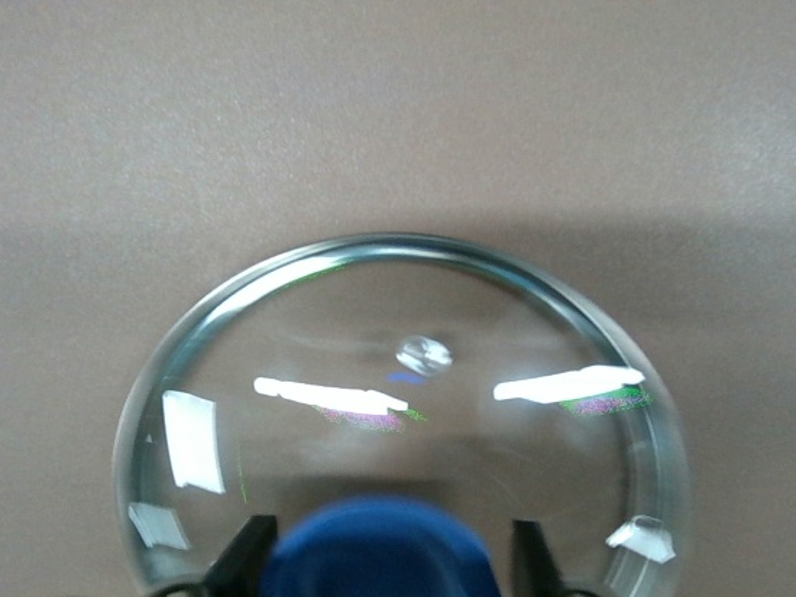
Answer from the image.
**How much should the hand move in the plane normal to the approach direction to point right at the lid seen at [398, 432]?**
Right 0.1 centimetres and up 3.6 centimetres.

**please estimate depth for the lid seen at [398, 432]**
17.5 centimetres.

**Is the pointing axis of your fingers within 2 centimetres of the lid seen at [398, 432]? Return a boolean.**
False

